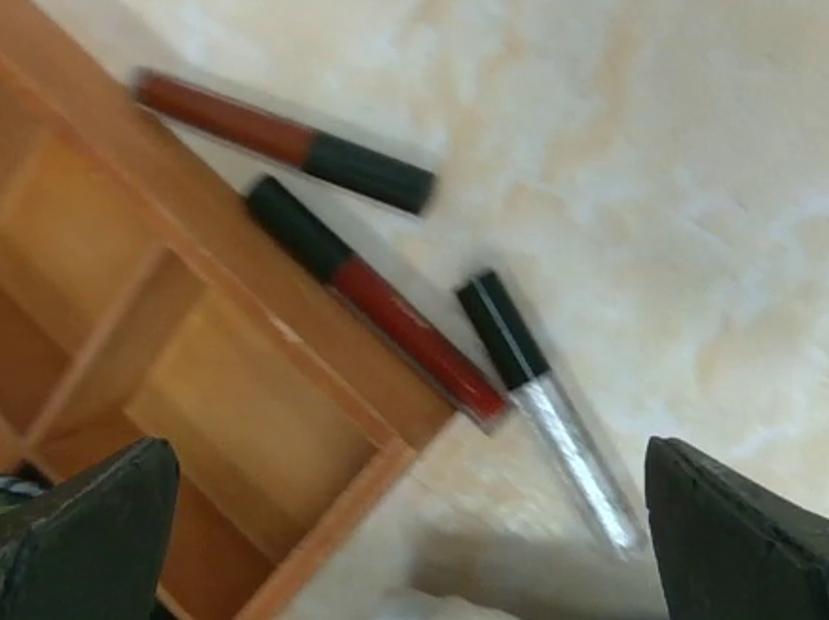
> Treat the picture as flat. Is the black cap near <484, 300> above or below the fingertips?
Above
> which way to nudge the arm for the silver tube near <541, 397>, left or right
Right
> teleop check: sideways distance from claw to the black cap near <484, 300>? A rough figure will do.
Right: 22 mm
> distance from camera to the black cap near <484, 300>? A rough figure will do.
230 mm
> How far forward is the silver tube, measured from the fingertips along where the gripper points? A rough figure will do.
56 mm
